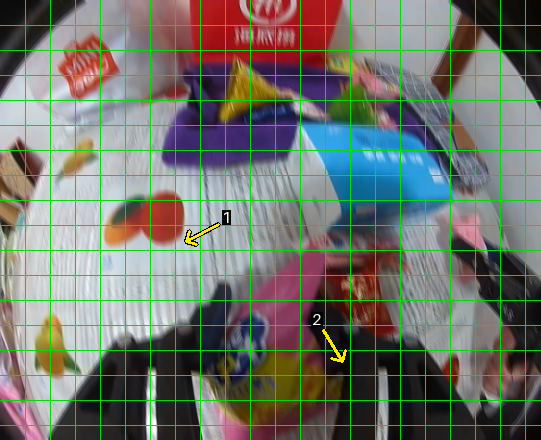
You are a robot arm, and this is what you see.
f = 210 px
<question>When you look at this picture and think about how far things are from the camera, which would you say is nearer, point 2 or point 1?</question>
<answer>point 2</answer>
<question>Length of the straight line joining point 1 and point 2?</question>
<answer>13.6 cm</answer>
